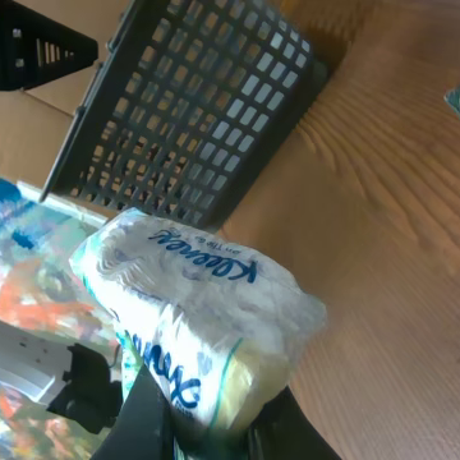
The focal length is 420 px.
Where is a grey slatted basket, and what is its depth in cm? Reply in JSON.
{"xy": [207, 83], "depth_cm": 54.3}
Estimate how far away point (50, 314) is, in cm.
118.2
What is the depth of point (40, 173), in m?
0.965
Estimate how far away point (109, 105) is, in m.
0.527
